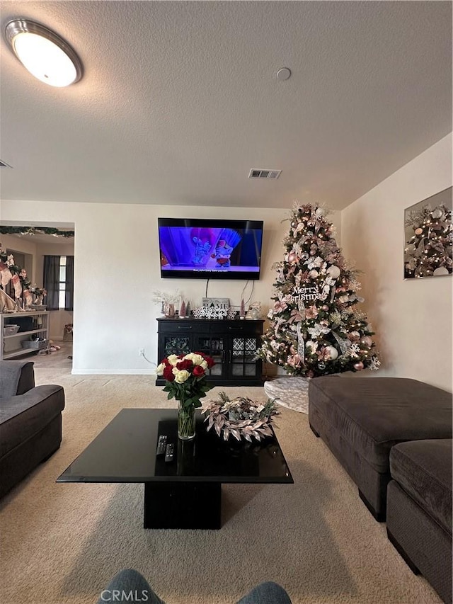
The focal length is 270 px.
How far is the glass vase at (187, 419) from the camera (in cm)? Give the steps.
Opposite edges: (186, 404), (186, 440)
Real span across the view: about 20.0 cm
Span in pixels = 440 - 404 = 36 px
Distance from the camera = focal length * real span / span in pixels = 270 * 20.0 / 36 = 150.0 cm
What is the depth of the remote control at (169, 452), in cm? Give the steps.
Opposite edges: (170, 443), (169, 462)
Real span across the view: about 9.6 cm
Span in pixels = sqrt((170 - 169)^2 + (462 - 443)^2) = 19 px
Distance from the camera = focal length * real span / span in pixels = 270 * 9.6 / 19 = 136.4 cm
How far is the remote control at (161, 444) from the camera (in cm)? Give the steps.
Opposite edges: (163, 435), (160, 455)
Real span across the view: about 10.9 cm
Span in pixels = sqrt((163 - 160)^2 + (455 - 435)^2) = 20 px
Distance from the camera = focal length * real span / span in pixels = 270 * 10.9 / 20 = 147.2 cm
